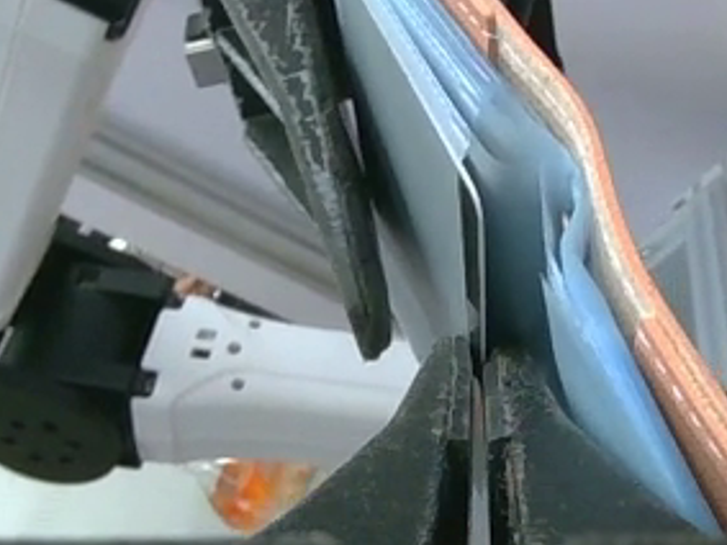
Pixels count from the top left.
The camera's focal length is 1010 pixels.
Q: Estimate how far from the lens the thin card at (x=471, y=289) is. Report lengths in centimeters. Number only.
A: 12.9
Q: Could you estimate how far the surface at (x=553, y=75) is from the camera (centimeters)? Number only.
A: 11.6
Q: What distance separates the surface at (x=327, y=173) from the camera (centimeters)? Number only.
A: 15.6
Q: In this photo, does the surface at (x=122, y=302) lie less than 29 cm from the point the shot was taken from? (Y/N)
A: N
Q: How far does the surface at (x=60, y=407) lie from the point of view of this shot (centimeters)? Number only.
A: 43.1
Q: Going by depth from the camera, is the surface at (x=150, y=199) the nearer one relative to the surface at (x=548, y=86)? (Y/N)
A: N
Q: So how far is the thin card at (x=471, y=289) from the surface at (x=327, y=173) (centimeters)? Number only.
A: 3.7
